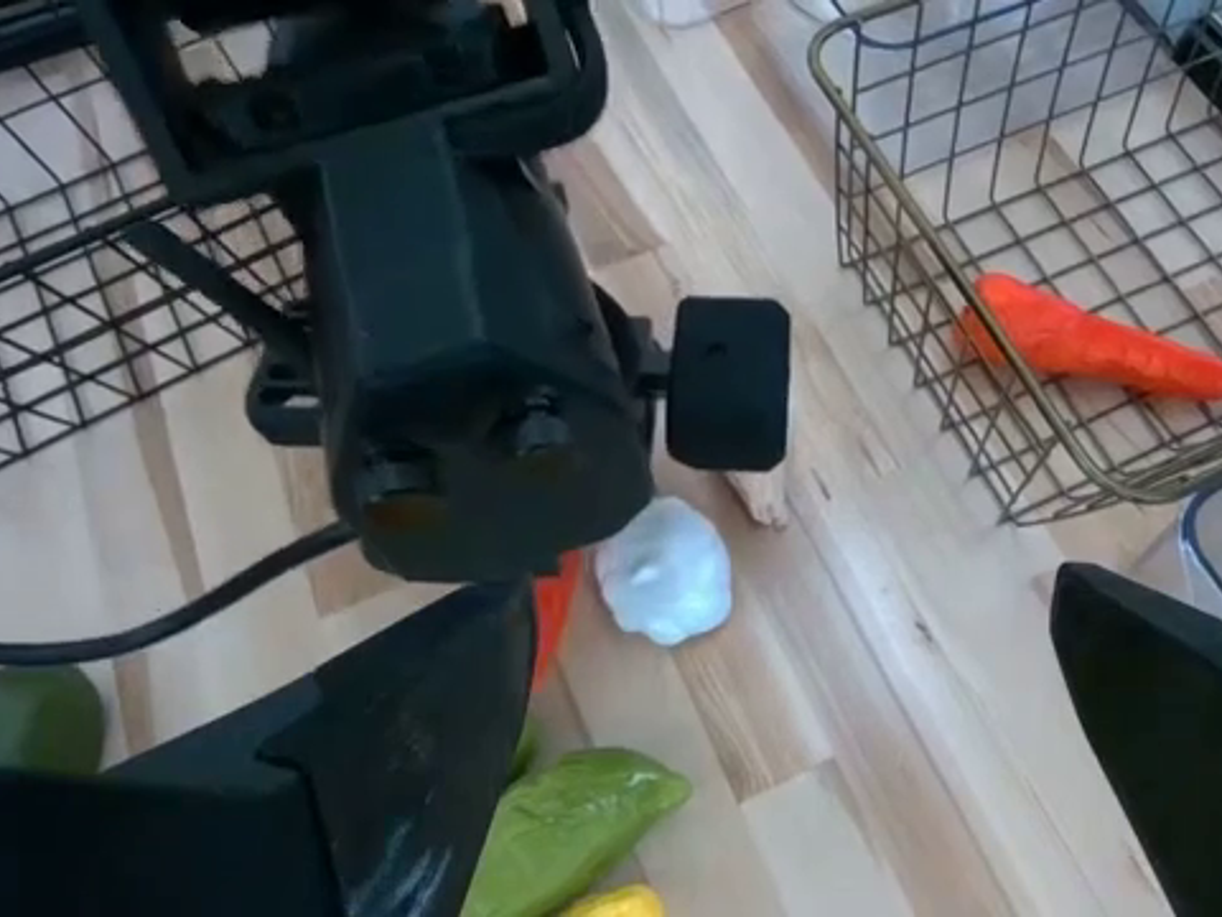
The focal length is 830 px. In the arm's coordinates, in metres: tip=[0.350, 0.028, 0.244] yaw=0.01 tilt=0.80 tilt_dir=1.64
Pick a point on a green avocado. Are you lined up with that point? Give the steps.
Green avocado: at (24, 717)
Going straight down, the gripper lands at: (777, 770)
Offset right in the image ≈ -0.283 m
Offset up in the image ≈ 0.013 m
Image right, in the arm's axes = (cos(yaw), sin(yaw)) = (cos(0.01), sin(0.01)) = (1.000, 0.010)
Image up, in the arm's axes = (-sin(yaw), cos(yaw)) = (-0.010, 1.000)
Move = offset right × image right + offset up × image up = -0.283 × (1.000, 0.010) + 0.013 × (-0.010, 1.000) = (-0.283, 0.010) m
New position = tip + move = (0.350, 0.028) + (-0.283, 0.010) = (0.067, 0.038) m
Length of the move = √((-0.283)² + 0.010²) = 0.283 m
Lined up (within 0.02 m)? 0.283 ≥ 0.02, so no
